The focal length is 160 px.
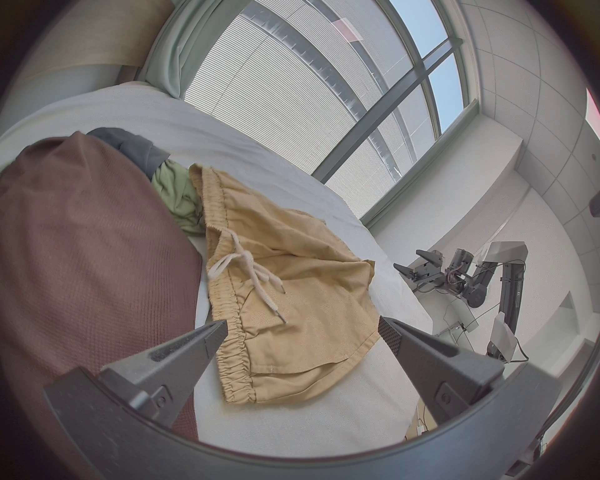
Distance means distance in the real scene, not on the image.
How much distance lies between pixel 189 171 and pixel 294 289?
0.850ft

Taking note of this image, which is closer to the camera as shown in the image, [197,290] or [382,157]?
[197,290]

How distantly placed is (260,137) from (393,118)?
129.7 cm

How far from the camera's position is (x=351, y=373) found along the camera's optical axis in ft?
0.679

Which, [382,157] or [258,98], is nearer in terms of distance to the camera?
[258,98]

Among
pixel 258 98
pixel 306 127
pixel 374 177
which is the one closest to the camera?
pixel 258 98

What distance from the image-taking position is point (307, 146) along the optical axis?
1.301 meters

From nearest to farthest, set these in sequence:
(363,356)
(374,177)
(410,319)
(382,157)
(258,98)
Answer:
1. (363,356)
2. (410,319)
3. (258,98)
4. (382,157)
5. (374,177)

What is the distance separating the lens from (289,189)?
631 millimetres

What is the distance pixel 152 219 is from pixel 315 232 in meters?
0.363

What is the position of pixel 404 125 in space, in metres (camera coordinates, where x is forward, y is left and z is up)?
(1.308, -1.112, 1.215)

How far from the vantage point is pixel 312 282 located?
0.291 metres

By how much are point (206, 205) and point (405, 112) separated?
201.3 centimetres

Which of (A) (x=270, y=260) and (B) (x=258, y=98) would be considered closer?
(A) (x=270, y=260)

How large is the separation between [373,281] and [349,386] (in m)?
0.414

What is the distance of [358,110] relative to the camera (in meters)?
1.172

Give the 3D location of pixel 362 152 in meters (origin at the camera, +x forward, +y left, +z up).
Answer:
(1.419, -0.626, 0.864)

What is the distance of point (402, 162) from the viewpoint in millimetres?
1680

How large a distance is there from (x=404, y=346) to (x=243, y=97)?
130.7 centimetres

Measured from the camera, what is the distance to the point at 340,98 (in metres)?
1.045

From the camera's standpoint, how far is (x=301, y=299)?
0.258 m

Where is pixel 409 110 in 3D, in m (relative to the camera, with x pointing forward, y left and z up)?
(1.189, -1.142, 1.343)

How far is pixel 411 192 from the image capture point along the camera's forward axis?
5.981 ft
